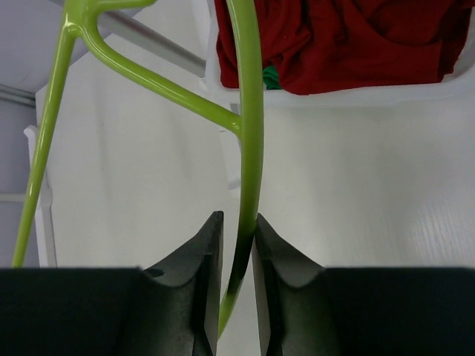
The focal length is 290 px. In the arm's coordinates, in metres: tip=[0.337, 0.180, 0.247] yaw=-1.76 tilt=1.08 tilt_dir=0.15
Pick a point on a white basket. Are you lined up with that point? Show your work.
White basket: pixel (461, 81)
Spot straight below the gripper: (343, 215)
Gap right in the image ~ 0.112 m
Gap up in the image ~ 0.097 m
Image right, in the arm's axes = (cos(yaw), sin(yaw)) = (cos(-1.76), sin(-1.76)) = (-0.188, -0.982)
Image up, in the arm's axes = (-sin(yaw), cos(yaw)) = (0.982, -0.188)
Move = gap right * image right + gap up * image up = 0.112 * (-0.188, -0.982) + 0.097 * (0.982, -0.188) = (0.074, -0.128) m
Goal = tip + move = (0.337, 0.180) + (0.074, -0.128) = (0.411, 0.052) m
Distance to move = sqrt(0.074**2 + (-0.128)**2) = 0.148 m
Lined up (within 0.02 m)? 0.148 >= 0.02, so no
